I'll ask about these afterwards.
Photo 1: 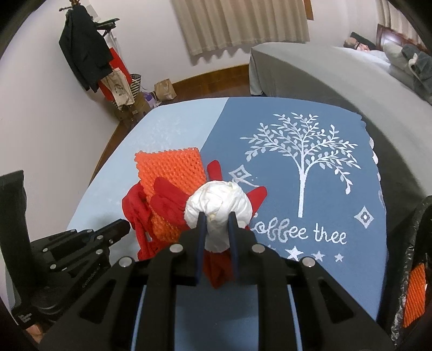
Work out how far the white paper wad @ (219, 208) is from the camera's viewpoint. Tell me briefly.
It's roughly 121 millimetres from the lens.
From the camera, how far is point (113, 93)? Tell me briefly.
I'd estimate 995 millimetres.
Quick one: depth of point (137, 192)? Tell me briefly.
I'd estimate 192 millimetres.
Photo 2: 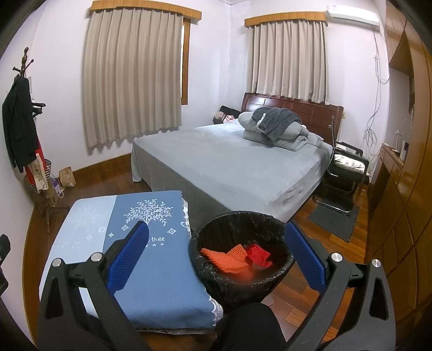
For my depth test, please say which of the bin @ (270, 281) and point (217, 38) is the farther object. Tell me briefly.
My answer is point (217, 38).
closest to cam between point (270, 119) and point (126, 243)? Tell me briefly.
That would be point (126, 243).
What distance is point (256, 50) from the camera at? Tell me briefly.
Depth: 2268 millimetres.
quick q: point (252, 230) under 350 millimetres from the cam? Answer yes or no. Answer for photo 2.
No
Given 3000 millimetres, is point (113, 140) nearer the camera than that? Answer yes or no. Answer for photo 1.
Yes
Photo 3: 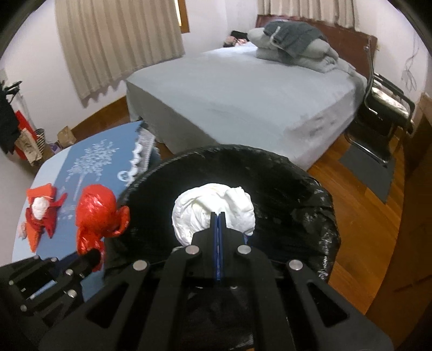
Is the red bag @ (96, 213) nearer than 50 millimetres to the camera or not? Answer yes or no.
No
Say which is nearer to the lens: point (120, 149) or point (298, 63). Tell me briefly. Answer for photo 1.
That would be point (120, 149).
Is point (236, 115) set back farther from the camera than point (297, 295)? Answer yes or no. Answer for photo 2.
Yes
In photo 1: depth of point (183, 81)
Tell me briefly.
That's 1806 millimetres.
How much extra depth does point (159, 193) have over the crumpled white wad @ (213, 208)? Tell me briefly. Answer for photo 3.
My estimate is 175 millimetres.
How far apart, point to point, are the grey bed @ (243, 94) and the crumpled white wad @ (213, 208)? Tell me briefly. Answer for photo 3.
592 millimetres or so.
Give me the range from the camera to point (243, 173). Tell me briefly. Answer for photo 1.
Around 238 millimetres.
